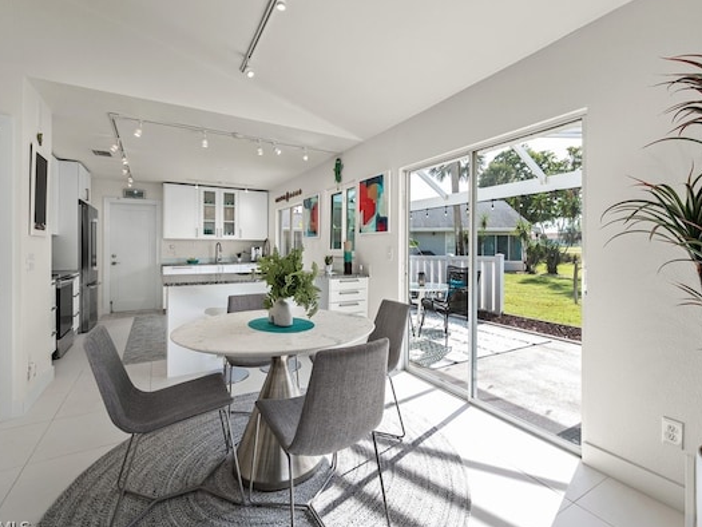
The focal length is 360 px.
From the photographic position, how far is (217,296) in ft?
11.9

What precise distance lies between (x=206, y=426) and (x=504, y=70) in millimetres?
3192

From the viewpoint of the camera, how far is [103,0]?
2.55 m

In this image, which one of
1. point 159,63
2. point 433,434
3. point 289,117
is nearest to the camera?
point 433,434

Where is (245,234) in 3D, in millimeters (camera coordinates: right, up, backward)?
(-2123, 589, -7327)

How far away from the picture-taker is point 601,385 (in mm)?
1951

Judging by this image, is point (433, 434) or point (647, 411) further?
point (433, 434)

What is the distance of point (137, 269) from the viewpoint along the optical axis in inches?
269

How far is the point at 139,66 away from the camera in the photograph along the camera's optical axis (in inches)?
114

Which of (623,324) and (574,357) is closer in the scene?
(623,324)

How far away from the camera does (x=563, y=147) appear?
7.55 ft

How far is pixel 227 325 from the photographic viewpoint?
6.85 ft

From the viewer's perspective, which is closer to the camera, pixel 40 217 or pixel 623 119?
pixel 623 119

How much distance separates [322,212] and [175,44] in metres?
2.65

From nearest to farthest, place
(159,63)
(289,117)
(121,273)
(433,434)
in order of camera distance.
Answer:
(433,434)
(159,63)
(289,117)
(121,273)

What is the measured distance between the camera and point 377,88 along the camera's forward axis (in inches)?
118

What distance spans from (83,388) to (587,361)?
3.88 metres

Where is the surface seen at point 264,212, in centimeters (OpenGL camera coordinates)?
(-179, 107, -748)

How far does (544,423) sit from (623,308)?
1103mm

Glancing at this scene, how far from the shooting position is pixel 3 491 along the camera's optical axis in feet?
6.08

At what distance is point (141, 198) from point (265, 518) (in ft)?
21.7

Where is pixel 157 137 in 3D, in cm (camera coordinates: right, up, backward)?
(-213, 140, -401)

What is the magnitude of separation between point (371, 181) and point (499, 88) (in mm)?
1731
